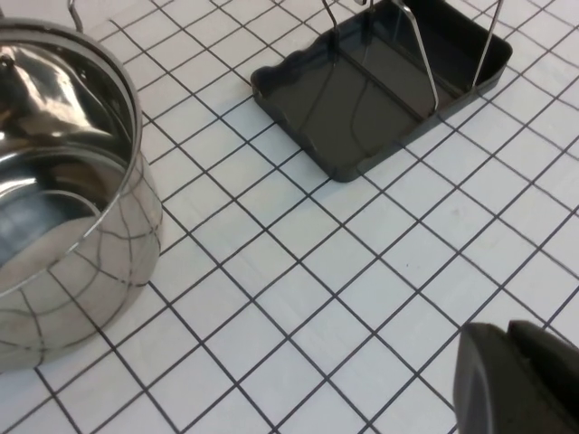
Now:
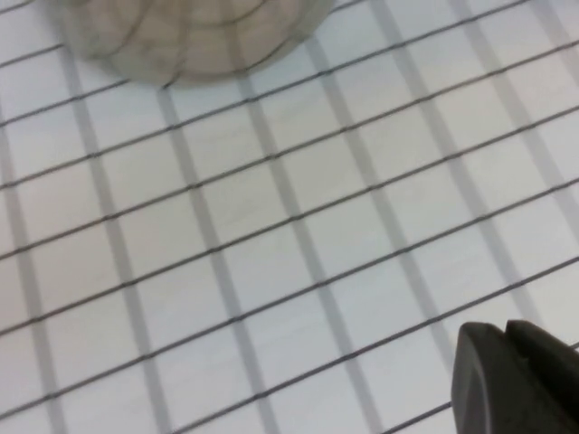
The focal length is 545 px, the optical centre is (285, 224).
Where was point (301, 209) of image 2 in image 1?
[179, 429]
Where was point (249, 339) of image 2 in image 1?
out of view
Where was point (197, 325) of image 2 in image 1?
out of view
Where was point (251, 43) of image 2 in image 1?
[99, 311]
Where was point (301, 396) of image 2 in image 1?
out of view
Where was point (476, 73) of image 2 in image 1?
[283, 268]
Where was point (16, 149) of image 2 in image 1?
out of view
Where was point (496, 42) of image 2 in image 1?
[291, 240]
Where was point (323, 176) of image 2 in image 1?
[189, 394]
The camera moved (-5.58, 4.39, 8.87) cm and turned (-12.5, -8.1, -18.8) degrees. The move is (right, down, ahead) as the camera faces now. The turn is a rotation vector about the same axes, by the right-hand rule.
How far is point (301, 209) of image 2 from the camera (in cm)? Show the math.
Same point in image 1: (179, 429)
Lens distortion: small
Without the rotation = (179, 429) rotated by (12.5, 8.1, 18.8) degrees = (222, 271)
Shift in x = 222 - 301 = -79 px
Pixels from centre = 222 - 285 = -63 px
Depth = (focal length * move right - pixels from centre * move ahead) / shift = (545 * (-5.58) - (-63) * 8.87) / (-79) = (-3041.1 - (-558.81)) / (-79) = -2482.29 / (-79) = 31.4 cm
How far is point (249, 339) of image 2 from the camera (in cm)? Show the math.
Same point in image 1: out of view, so can't triangulate
Depth: about 29.4 cm
